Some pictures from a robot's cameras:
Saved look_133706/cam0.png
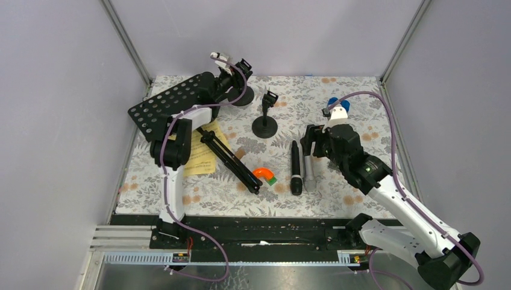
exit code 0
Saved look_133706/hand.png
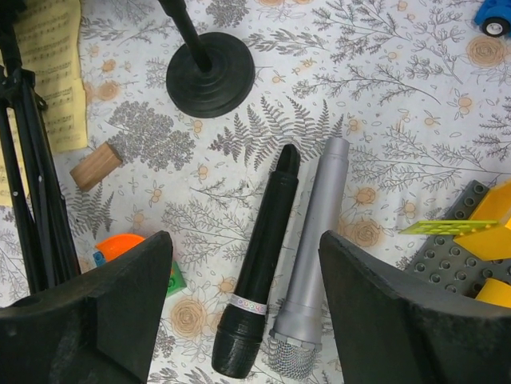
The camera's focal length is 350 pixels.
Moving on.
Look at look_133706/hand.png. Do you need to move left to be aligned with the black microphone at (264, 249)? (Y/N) N
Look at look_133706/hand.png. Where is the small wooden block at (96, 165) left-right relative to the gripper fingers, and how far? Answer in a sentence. The lateral shift required before the jaws line up with the small wooden block at (96, 165) is 18 cm left.
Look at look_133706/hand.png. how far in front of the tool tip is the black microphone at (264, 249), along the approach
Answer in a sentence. The approach-axis offset between the TCP and the black microphone at (264, 249) is 10 cm.
